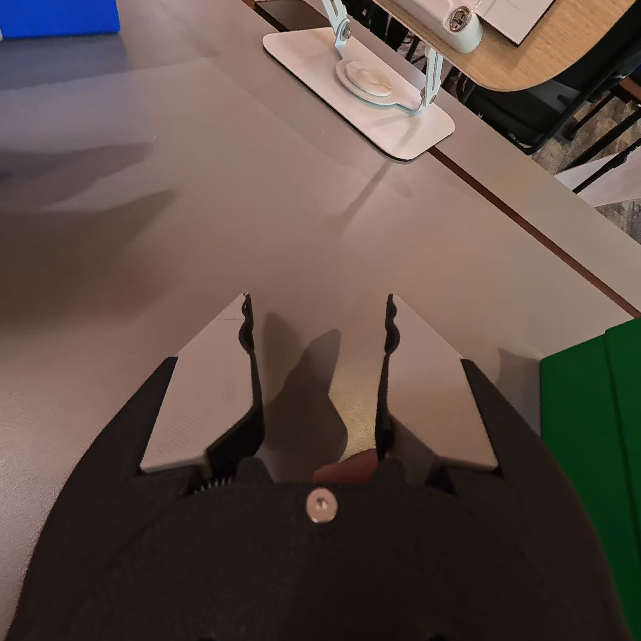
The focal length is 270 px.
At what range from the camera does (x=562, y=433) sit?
0.182 meters

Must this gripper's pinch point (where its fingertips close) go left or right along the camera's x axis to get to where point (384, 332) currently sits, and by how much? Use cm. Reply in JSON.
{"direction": "right", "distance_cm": 4.7}

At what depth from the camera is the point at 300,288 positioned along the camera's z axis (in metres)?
0.189

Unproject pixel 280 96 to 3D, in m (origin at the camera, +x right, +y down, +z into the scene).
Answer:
(-0.041, -0.232, 0.279)

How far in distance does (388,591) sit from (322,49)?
486mm

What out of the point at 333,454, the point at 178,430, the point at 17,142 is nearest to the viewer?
the point at 178,430

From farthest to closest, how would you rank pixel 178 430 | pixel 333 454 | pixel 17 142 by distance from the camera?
1. pixel 17 142
2. pixel 333 454
3. pixel 178 430

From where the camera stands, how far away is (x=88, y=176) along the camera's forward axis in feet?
0.581

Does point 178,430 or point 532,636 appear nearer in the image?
point 532,636

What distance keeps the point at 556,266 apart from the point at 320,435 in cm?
32.4

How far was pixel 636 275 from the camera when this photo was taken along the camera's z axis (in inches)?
13.59

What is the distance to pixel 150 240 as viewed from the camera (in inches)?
6.74

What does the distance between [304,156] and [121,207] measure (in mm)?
158

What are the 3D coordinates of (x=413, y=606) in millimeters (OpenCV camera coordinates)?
(13, 41, 39)

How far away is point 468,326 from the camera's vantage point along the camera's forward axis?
22.2cm

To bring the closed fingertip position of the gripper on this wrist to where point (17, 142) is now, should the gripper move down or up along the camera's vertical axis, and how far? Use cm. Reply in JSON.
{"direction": "up", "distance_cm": 9.9}

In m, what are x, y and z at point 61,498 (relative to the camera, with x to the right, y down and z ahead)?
(-0.052, 0.036, 0.054)

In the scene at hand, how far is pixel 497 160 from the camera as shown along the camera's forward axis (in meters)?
0.365

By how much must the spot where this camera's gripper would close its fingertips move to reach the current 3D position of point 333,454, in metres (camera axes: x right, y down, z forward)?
(0.008, 0.089, -0.003)

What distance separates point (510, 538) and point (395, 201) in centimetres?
26.7

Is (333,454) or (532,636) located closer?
(532,636)

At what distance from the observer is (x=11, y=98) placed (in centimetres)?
18.4

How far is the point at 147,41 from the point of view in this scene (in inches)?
9.90

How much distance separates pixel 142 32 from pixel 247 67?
9.6cm

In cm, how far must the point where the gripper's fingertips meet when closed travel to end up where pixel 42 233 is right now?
16.2

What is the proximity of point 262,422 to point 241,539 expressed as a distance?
3.5 centimetres

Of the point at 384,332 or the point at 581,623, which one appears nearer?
the point at 581,623
